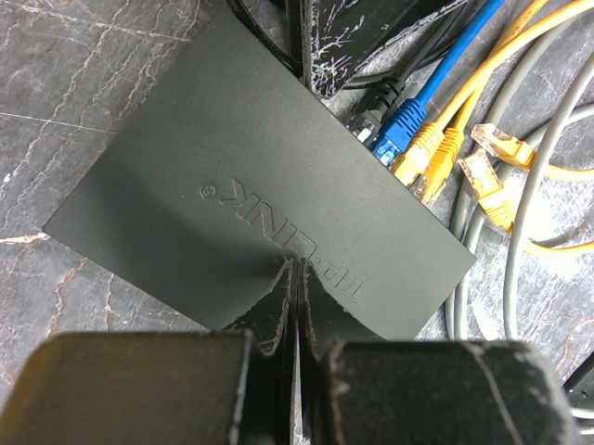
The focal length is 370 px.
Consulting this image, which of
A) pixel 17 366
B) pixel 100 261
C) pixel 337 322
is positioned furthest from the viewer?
pixel 17 366

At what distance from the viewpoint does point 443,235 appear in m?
0.171

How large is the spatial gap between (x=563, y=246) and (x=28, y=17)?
299mm

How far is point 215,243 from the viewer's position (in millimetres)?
141

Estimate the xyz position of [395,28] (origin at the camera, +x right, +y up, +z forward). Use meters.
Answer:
(0.032, 0.068, 0.125)

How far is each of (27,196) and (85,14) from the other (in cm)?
7.3

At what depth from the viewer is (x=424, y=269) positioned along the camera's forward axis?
173 mm

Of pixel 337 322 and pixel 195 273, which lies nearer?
pixel 337 322

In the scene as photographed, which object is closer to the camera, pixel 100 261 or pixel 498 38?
pixel 100 261

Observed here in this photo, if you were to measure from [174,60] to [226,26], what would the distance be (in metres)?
0.032

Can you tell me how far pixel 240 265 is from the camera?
14.6 centimetres

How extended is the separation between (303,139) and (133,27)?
7.8cm

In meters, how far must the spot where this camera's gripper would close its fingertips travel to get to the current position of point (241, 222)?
0.030

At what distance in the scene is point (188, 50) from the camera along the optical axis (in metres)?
0.123

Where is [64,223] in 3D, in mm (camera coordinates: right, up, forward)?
(-82, 0, 124)

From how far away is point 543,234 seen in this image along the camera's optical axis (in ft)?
0.736

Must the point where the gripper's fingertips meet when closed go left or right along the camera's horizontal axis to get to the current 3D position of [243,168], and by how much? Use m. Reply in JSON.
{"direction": "left", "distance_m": 0.021}

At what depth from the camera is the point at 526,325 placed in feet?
0.785

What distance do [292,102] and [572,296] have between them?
0.237 metres

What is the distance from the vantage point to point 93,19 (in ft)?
0.439

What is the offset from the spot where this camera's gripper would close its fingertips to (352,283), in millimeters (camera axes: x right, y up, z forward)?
(24, -8, 14)

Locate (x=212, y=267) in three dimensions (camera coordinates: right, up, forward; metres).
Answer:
(-0.035, -0.017, 0.143)

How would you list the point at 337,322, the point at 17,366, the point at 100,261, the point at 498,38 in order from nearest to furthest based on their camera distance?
the point at 337,322, the point at 100,261, the point at 17,366, the point at 498,38

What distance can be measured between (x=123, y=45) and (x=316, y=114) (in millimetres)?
79

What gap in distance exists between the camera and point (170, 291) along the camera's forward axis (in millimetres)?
140

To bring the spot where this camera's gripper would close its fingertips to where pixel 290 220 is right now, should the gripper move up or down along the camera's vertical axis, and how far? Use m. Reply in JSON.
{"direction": "up", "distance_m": 0.020}

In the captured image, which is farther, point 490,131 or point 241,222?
point 490,131
